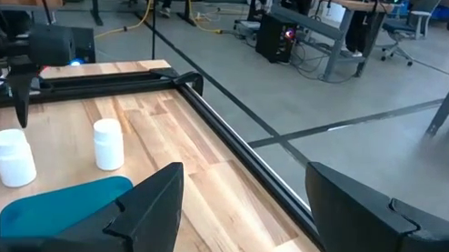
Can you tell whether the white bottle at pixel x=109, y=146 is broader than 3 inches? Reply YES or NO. NO.
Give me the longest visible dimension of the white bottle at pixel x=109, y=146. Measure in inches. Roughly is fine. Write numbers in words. Three inches.
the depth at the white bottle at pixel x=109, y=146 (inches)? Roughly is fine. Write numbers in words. Seventeen inches.
